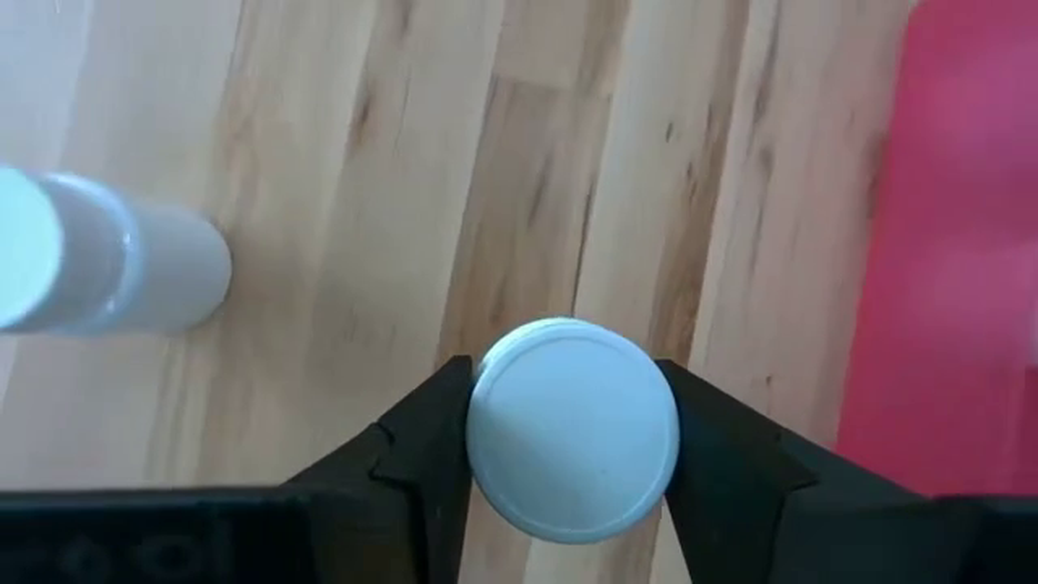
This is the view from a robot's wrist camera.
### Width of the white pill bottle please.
34 mm

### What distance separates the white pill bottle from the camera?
84 mm

